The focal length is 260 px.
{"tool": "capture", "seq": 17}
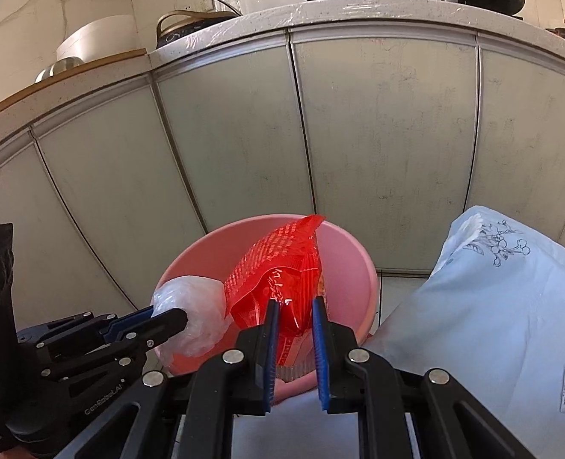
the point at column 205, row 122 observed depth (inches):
24
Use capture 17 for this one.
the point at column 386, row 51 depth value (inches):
16
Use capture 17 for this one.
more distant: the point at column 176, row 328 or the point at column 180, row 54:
point at column 180, row 54
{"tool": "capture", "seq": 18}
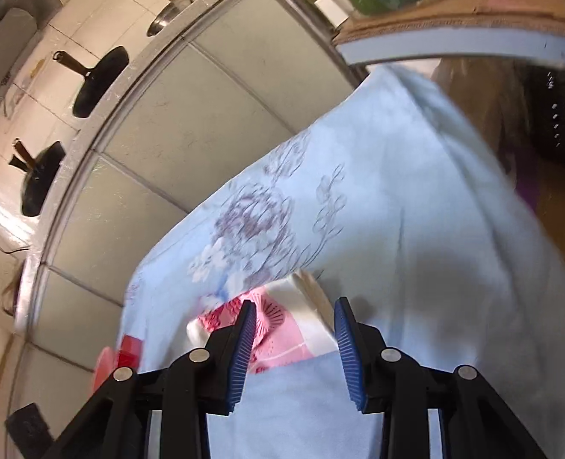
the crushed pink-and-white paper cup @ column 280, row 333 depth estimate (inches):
5
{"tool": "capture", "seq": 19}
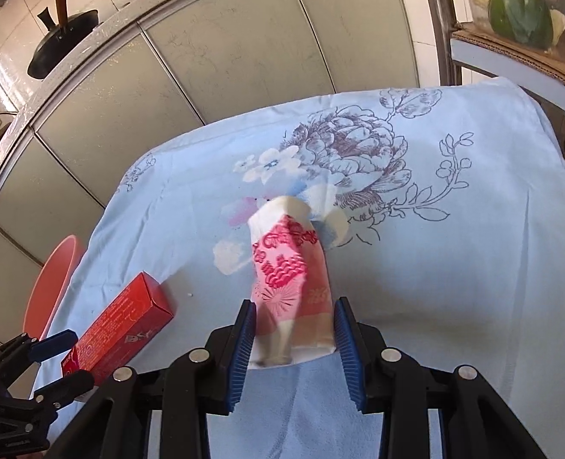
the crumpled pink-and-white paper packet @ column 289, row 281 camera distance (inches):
4
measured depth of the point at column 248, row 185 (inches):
9
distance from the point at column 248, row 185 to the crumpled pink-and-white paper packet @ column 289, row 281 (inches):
5
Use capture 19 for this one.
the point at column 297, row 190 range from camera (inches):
8
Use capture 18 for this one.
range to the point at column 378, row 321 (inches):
5
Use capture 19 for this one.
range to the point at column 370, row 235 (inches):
6
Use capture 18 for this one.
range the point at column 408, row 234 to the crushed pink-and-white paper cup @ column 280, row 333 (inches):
3
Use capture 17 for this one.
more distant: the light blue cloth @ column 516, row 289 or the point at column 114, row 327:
light blue cloth @ column 516, row 289
